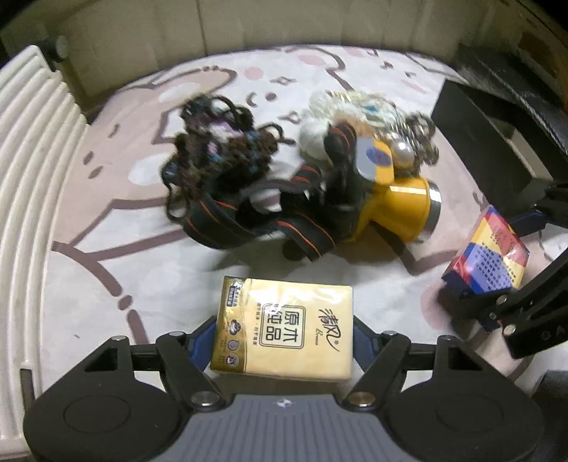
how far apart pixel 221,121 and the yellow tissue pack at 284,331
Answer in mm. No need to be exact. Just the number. 159
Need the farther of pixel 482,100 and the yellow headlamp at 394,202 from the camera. pixel 482,100
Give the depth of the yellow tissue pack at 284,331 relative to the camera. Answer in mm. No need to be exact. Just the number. 128
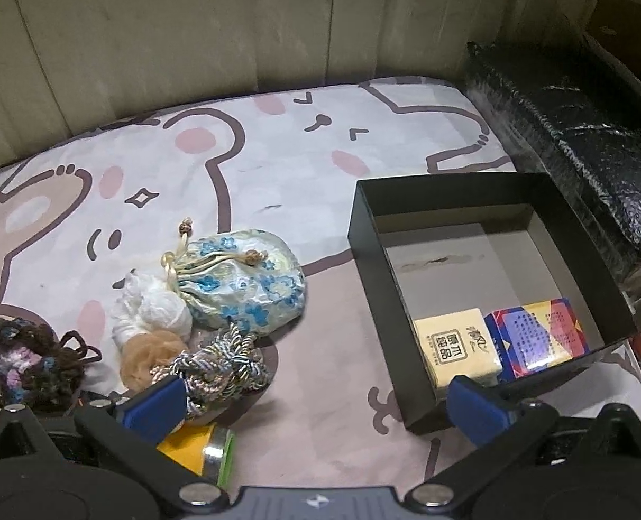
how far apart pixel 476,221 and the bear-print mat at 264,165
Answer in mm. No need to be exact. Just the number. 221
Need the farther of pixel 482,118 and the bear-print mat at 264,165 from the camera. pixel 482,118
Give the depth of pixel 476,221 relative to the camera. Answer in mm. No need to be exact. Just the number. 368
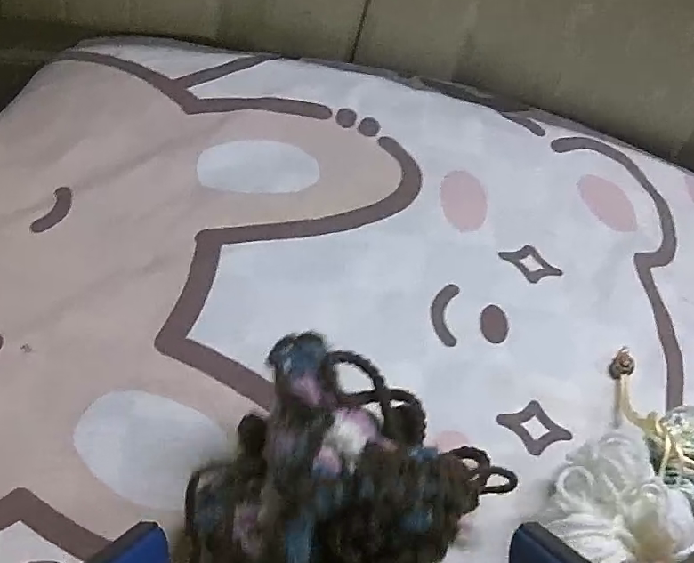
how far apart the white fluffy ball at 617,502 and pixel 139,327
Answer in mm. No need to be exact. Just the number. 208
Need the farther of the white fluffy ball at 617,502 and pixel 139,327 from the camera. pixel 139,327
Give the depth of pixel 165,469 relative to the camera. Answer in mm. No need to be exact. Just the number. 238
